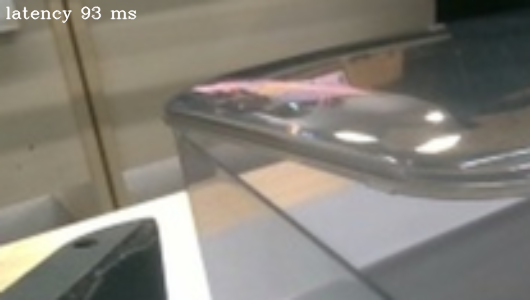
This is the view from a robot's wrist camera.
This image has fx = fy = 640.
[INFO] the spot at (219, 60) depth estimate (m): 1.6
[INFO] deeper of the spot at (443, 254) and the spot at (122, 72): spot at (122, 72)
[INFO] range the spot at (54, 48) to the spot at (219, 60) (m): 0.4
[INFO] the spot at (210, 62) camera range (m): 1.6
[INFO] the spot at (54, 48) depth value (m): 1.4
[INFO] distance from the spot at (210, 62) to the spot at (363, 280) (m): 1.4
